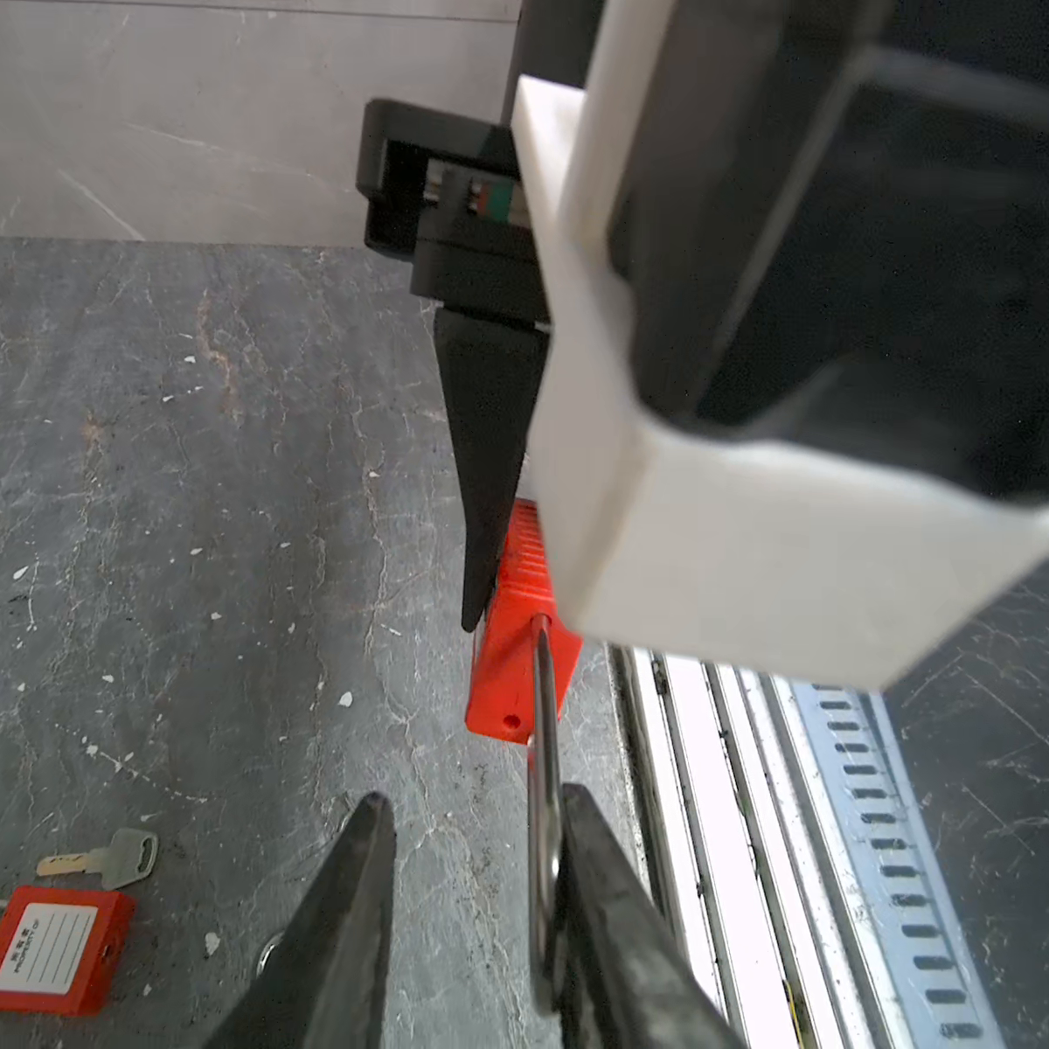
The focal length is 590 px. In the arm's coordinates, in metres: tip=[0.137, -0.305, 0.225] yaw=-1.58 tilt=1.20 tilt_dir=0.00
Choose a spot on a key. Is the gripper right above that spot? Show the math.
Key: pixel (127, 857)
Spot straight below the gripper: (475, 983)
Gap right in the image ≈ -0.162 m
Gap up in the image ≈ 0.045 m
Image right, in the arm's axes = (cos(yaw), sin(yaw)) = (cos(-1.58), sin(-1.58)) = (-0.009, -1.000)
Image up, in the arm's axes = (-sin(yaw), cos(yaw)) = (1.000, -0.009)
Move = gap right * image right + gap up * image up = -0.162 * (-0.009, -1.000) + 0.045 * (1.000, -0.009) = (0.046, 0.162) m
Target = tip + move = (0.137, -0.305) + (0.046, 0.162) = (0.183, -0.143) m
Length of the move = sqrt(0.046^2 + 0.162^2) = 0.168 m
Lined up (within 0.02 m)? 0.168 >= 0.02, so no
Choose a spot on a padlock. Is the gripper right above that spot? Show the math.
Padlock: pixel (57, 945)
Spot straight below the gripper: (475, 983)
Gap right in the image ≈ -0.170 m
Gap up in the image ≈ 0.010 m
Image right, in the arm's axes = (cos(yaw), sin(yaw)) = (cos(-1.58), sin(-1.58)) = (-0.009, -1.000)
Image up, in the arm's axes = (-sin(yaw), cos(yaw)) = (1.000, -0.009)
Move = gap right * image right + gap up * image up = -0.170 * (-0.009, -1.000) + 0.010 * (1.000, -0.009) = (0.012, 0.170) m
Target = tip + move = (0.137, -0.305) + (0.012, 0.170) = (0.149, -0.135) m
Length of the move = sqrt(0.012^2 + 0.170^2) = 0.170 m
Lined up (within 0.02 m)? 0.170 >= 0.02, so no
